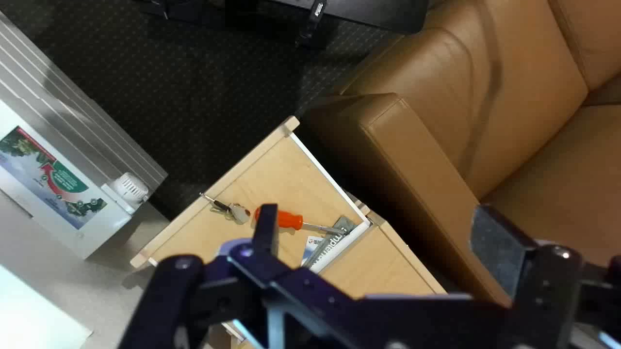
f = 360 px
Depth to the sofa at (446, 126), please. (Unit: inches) 37.2
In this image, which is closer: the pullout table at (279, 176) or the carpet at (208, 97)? pullout table
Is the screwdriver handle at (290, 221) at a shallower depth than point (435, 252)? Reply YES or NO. YES
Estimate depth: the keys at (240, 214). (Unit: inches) 25.9
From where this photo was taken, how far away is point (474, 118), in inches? 37.8
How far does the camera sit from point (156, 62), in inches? 47.0
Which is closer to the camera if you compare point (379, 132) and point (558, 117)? point (379, 132)
